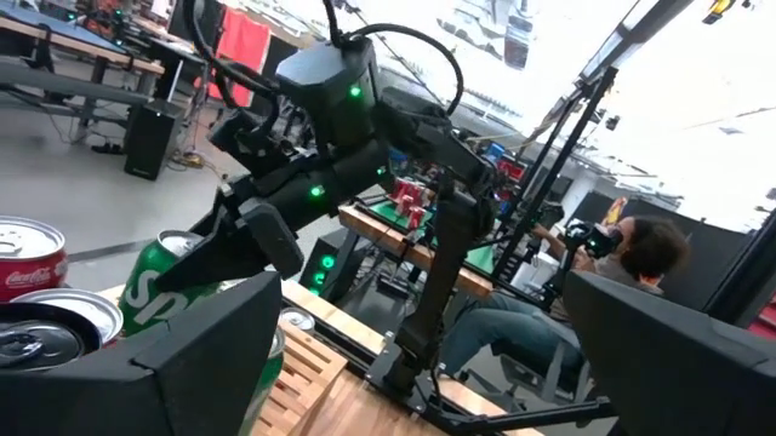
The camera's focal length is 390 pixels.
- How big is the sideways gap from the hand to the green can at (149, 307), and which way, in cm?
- Left by 18.8 cm.
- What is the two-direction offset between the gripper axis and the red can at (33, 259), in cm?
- Left by 23.4 cm, down by 5.0 cm.
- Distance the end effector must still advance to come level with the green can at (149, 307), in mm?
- 151 mm.
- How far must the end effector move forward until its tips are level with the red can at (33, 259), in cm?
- 12.3 cm.
